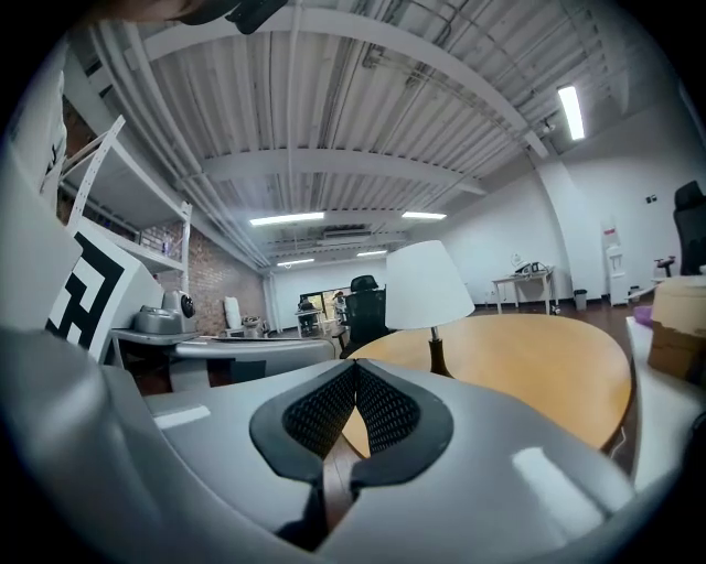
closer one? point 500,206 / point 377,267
point 500,206

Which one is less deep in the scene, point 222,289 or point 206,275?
point 206,275

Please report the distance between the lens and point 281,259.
4.96 meters

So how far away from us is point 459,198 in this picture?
3.74 meters

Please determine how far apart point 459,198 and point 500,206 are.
1.14 meters

